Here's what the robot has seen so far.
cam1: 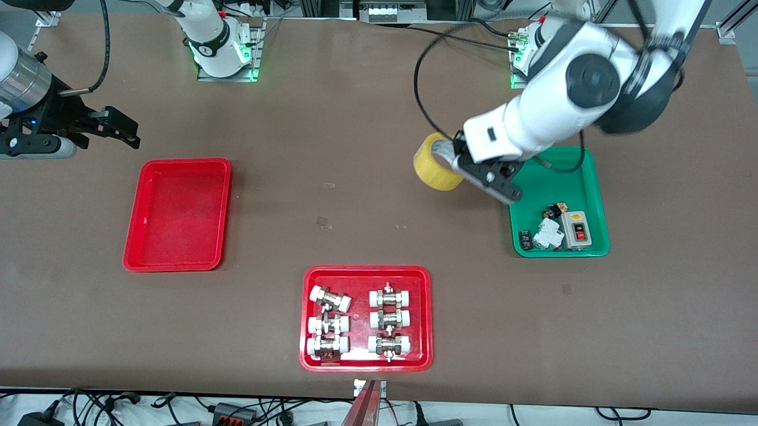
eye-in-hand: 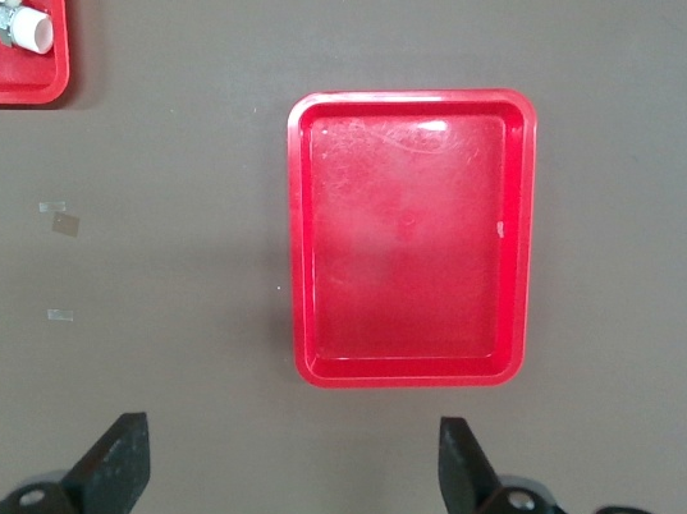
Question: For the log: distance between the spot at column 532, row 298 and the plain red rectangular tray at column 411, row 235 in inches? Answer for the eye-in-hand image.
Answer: I'd say 6.4 inches.

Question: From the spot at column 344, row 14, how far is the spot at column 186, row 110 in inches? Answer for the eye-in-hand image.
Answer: About 8.0 inches, straight-line.

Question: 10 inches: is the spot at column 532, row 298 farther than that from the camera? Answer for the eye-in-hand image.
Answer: Yes.

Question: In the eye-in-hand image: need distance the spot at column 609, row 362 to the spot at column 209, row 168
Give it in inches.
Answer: Looks like 20.8 inches.

